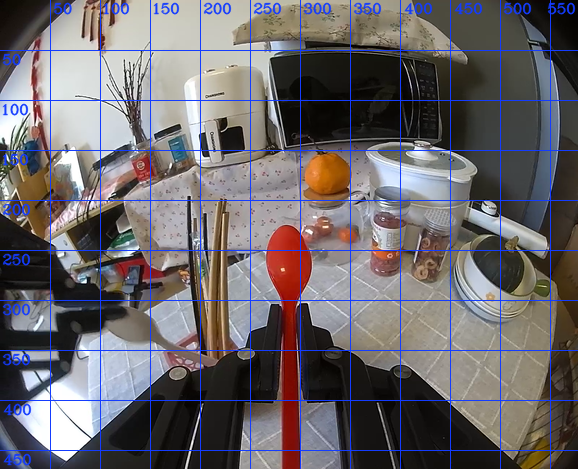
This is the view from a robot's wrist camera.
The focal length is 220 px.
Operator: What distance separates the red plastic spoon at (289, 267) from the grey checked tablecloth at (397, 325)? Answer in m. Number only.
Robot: 0.252
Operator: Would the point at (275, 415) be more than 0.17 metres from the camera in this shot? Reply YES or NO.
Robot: YES.
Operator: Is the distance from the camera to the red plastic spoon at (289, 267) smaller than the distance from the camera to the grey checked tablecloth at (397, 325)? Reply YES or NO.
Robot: YES.
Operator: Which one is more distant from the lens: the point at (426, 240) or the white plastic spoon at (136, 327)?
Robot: point at (426, 240)
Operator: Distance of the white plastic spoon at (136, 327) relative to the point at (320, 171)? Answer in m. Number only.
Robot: 0.325
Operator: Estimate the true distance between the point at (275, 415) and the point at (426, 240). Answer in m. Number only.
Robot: 0.338
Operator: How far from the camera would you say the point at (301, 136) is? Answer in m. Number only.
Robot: 0.488
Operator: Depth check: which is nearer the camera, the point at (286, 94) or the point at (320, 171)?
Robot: point at (320, 171)
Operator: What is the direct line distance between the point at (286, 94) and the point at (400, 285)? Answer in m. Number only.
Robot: 0.473
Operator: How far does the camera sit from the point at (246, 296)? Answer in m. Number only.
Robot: 0.387
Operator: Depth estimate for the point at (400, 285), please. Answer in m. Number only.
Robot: 0.348
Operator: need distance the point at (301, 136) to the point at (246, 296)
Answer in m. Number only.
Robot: 0.391
